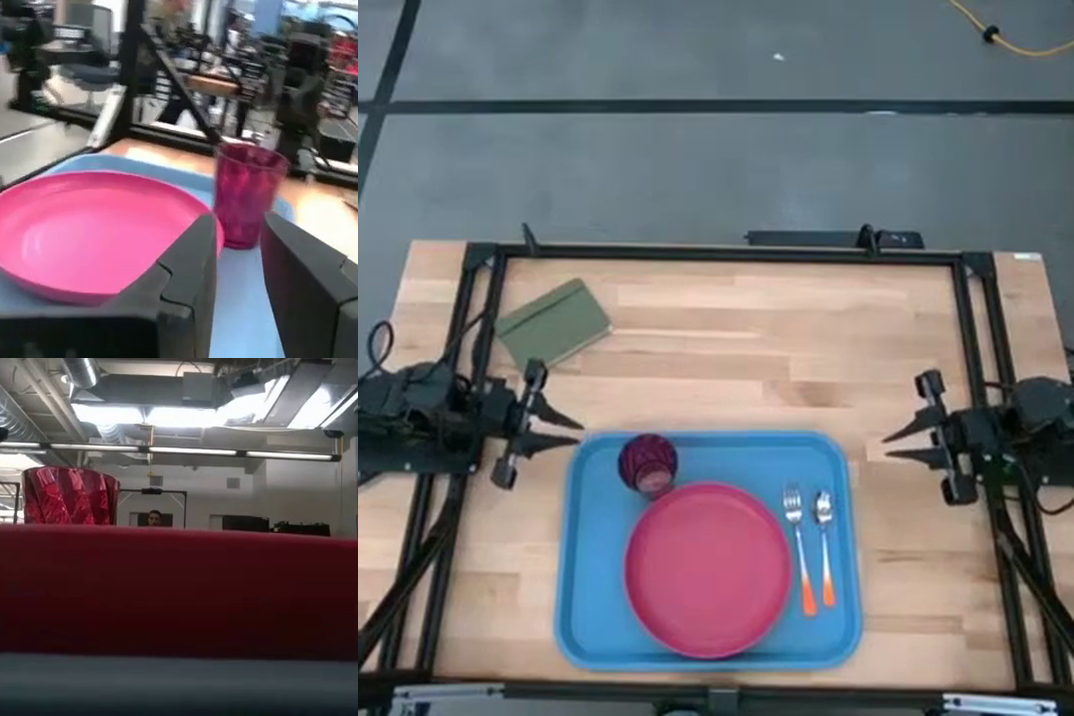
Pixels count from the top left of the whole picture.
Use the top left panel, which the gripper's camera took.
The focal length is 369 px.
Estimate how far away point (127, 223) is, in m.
0.451
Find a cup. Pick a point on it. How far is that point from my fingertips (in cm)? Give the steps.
Where the fingertips would meet: pixel (245, 234), depth ≈ 10.9 cm
Cup: pixel (248, 193), depth ≈ 42.9 cm
Forward = object depth − fingertip depth = 42.9 − 10.9 = 32.0 cm
Right of the fingertips ≈ 3.4 cm
Down from the fingertips ≈ 0.7 cm
Straight-line distance = √(forward² + right² + down²) = √(32.0² + 3.4² + 0.7²) = 32.2 cm
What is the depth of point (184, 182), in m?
0.613
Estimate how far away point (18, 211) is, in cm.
39.7
